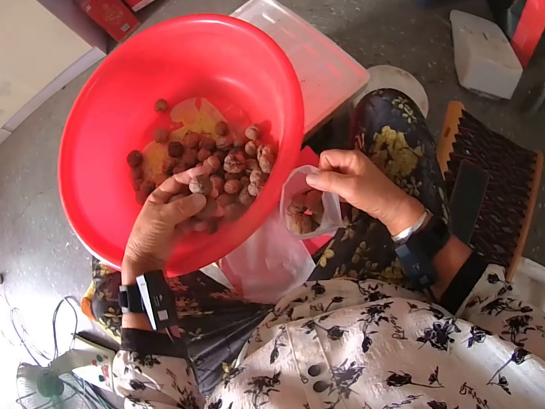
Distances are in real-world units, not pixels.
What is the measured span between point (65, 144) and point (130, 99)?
0.179 m

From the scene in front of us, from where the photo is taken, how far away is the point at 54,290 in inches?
41.94

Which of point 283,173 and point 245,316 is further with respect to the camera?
point 245,316

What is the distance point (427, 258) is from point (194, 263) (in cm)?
31.1

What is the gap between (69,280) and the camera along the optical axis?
1.049 meters

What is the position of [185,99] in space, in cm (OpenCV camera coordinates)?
(-19.8, -23.8, 64.1)

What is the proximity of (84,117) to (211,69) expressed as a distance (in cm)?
29.5

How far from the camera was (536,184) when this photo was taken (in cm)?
48.8

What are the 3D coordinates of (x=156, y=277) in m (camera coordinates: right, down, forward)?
(-0.133, 0.086, 0.325)

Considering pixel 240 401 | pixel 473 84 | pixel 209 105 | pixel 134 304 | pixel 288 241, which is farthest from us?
pixel 473 84

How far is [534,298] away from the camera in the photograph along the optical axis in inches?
22.23

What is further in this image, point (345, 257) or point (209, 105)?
point (209, 105)

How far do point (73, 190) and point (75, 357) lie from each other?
32.82 inches

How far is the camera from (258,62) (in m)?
0.512

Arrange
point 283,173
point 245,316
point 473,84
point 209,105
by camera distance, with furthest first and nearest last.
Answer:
point 473,84
point 209,105
point 245,316
point 283,173

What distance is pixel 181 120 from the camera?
646 millimetres

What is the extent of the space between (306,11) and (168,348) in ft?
3.826

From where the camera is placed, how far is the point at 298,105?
42.5 centimetres

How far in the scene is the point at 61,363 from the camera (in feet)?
2.617

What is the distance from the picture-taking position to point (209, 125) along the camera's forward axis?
627 mm

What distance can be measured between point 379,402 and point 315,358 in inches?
3.47

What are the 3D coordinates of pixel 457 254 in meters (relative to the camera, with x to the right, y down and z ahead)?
(0.238, 0.067, 0.333)

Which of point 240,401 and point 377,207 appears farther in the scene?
point 377,207
